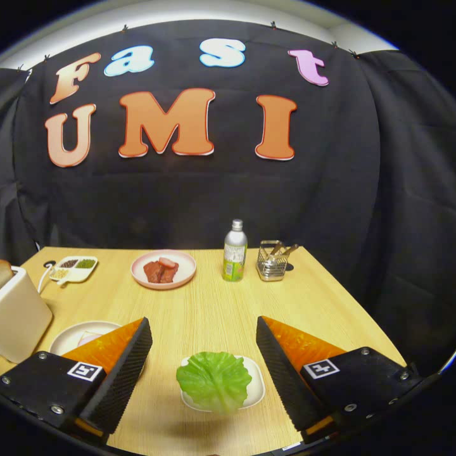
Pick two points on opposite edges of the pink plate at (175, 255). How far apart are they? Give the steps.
Actual size ~ 20.5 cm
Edge pixels: (131, 269), (195, 269)
Size in pixels = 195 - 131 = 64 px
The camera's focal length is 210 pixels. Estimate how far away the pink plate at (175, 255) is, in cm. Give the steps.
Depth = focal length * actual size / size in pixels = 210 * 20.5 / 64 = 67.3 cm
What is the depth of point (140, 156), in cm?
71.9
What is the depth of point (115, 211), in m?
0.829
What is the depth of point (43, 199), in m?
0.827
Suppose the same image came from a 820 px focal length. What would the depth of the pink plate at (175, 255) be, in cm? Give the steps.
Depth = focal length * actual size / size in pixels = 820 * 20.5 / 64 = 262.7 cm
